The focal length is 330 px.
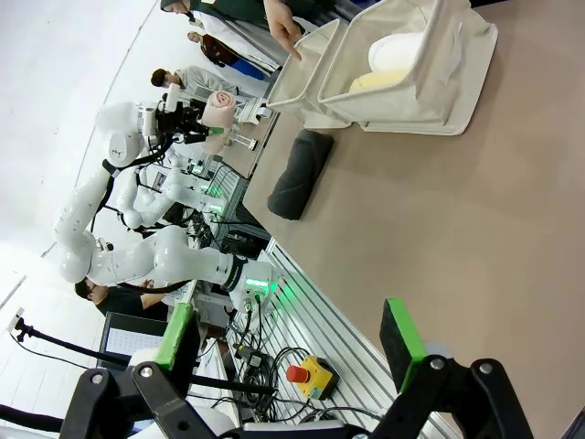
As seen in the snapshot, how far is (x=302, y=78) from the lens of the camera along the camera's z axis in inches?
34.09

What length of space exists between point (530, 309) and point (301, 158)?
56.4cm

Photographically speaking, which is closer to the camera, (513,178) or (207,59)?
(513,178)

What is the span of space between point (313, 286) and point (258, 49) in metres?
1.761

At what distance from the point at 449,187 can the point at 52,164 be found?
17.894ft

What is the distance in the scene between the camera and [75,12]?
3.676 metres

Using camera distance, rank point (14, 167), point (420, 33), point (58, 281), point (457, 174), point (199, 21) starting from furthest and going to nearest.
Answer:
point (14, 167), point (58, 281), point (199, 21), point (420, 33), point (457, 174)

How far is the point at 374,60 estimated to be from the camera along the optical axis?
1.786 feet

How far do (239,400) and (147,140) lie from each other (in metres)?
0.841

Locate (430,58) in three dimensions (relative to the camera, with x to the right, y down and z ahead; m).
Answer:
(0.177, -0.217, 0.365)

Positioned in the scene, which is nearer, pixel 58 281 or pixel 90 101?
pixel 58 281

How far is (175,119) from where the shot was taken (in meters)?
0.777

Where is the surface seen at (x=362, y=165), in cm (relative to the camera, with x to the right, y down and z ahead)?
(13.2, -11.4, 61.7)

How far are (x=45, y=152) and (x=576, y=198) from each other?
568.7cm

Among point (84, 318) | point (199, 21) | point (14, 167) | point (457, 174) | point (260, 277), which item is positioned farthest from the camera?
point (14, 167)

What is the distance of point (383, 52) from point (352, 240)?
34.4 centimetres

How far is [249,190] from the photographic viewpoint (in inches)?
47.86

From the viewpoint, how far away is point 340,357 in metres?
0.703

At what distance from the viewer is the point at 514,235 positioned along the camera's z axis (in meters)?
0.308

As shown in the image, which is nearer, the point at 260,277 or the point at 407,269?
the point at 407,269

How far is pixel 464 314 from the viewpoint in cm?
33.4

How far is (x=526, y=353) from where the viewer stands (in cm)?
25.0

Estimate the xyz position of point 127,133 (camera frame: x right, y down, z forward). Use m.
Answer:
(-0.432, -0.240, 0.767)
